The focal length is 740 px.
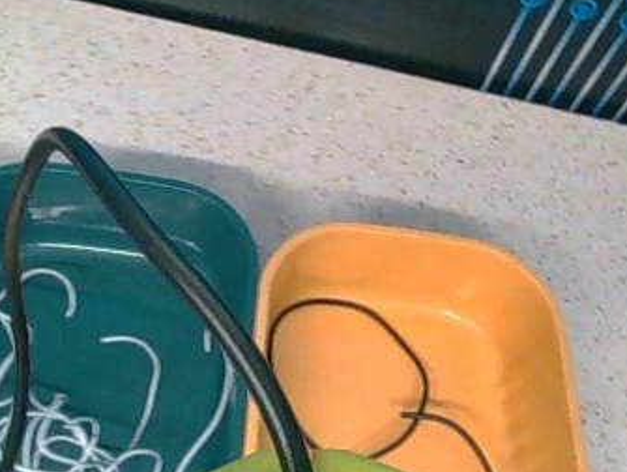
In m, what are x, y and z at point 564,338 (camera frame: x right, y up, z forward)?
(0.131, -0.053, 0.386)

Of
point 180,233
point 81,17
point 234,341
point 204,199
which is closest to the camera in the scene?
point 234,341

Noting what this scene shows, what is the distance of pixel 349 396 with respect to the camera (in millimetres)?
414

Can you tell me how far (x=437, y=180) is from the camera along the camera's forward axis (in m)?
0.51

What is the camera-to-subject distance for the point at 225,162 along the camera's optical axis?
1.595ft

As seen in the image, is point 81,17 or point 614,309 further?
point 81,17

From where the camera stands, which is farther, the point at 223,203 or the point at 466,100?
the point at 466,100

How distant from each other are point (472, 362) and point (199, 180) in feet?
0.67

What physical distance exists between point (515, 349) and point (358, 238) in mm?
113

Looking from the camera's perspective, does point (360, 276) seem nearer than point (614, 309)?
Yes

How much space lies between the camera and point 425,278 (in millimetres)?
429

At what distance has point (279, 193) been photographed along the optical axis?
480 mm

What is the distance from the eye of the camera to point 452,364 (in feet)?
1.43

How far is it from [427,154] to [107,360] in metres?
0.26

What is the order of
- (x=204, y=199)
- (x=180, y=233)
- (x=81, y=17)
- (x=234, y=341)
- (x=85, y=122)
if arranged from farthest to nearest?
1. (x=81, y=17)
2. (x=85, y=122)
3. (x=180, y=233)
4. (x=204, y=199)
5. (x=234, y=341)

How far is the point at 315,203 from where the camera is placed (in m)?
0.48

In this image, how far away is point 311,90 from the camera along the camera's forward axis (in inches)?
20.99

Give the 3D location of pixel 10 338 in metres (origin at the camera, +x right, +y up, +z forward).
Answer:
(-0.164, -0.055, 0.393)

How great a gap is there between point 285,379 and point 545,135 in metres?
0.28

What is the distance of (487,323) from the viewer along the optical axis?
0.44m

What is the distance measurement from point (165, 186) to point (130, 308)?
76mm

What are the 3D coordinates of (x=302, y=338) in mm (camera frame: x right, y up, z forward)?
(-7, -59, 425)

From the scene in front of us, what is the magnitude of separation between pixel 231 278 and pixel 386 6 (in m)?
0.24
